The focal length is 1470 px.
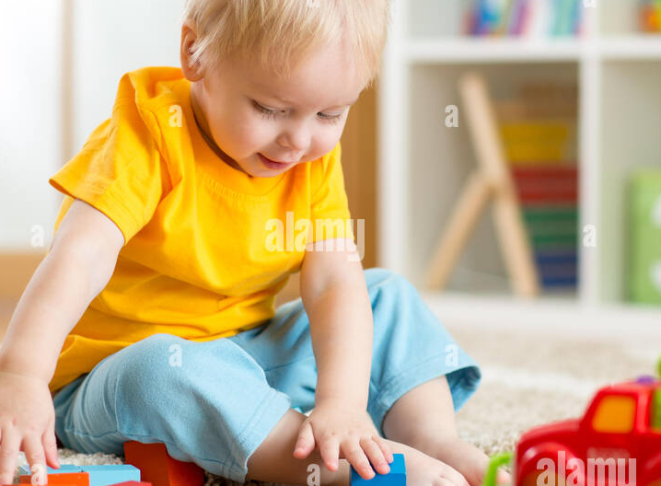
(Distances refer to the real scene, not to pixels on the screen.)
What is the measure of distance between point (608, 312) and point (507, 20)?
1.96 ft

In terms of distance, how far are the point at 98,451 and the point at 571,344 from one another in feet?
3.49

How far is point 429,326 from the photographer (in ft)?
3.98

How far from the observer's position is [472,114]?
259cm

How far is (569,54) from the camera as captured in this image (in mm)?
2352

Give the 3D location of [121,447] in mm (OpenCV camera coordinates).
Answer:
(-165, 162, 1159)

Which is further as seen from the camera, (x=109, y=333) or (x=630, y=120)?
(x=630, y=120)

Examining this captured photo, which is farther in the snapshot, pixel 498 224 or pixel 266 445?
pixel 498 224

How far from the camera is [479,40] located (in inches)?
99.8

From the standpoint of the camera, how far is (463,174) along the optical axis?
2708 millimetres

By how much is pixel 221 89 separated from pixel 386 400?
29 centimetres

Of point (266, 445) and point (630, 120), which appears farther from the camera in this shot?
point (630, 120)

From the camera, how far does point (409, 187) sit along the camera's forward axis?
103 inches

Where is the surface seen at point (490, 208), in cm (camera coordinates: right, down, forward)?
(30, -6, 274)

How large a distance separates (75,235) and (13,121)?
1.89m

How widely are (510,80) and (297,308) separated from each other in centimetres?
158

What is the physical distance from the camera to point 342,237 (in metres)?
1.20

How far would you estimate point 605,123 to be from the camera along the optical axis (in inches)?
91.3

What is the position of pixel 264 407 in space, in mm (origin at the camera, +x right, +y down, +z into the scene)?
(-48, 121, 1078)

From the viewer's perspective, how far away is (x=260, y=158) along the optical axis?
1.13 metres

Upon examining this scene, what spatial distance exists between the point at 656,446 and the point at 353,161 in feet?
7.10
